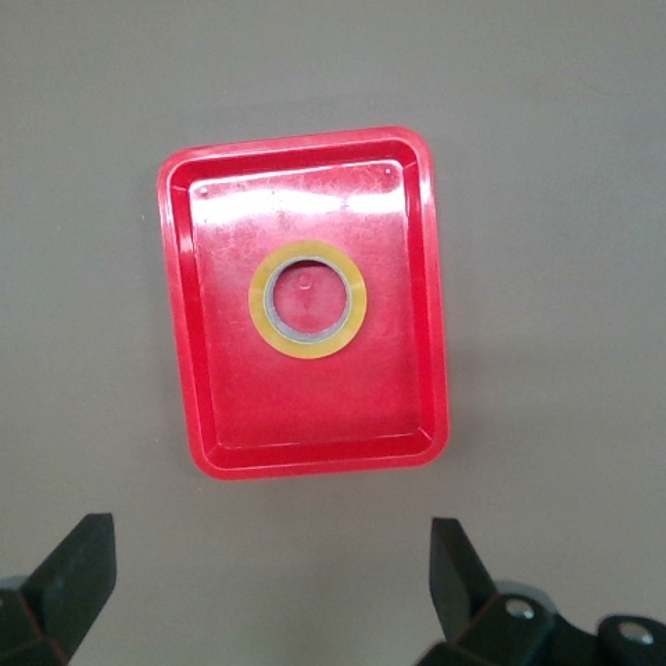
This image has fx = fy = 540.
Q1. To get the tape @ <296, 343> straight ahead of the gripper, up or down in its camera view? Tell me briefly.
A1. Per the wrist feed, pointing the jaws at the tape @ <296, 343> needs a move up.

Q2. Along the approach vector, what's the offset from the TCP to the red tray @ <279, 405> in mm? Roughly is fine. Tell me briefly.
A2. The approach-axis offset between the TCP and the red tray @ <279, 405> is 404 millimeters.

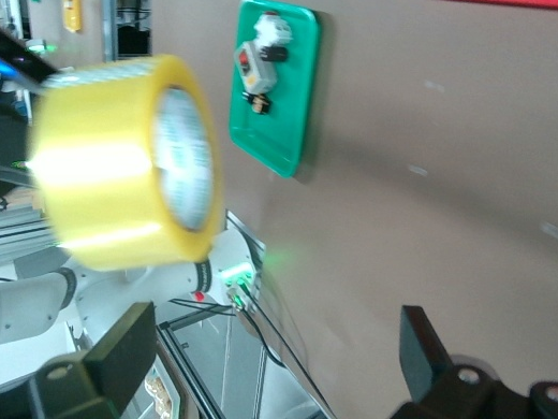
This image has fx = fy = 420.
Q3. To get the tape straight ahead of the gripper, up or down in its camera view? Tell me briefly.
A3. Per the wrist feed, pointing the jaws at the tape needs a move up.

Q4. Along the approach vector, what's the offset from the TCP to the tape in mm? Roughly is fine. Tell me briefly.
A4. The approach-axis offset between the TCP and the tape is 10 millimeters.

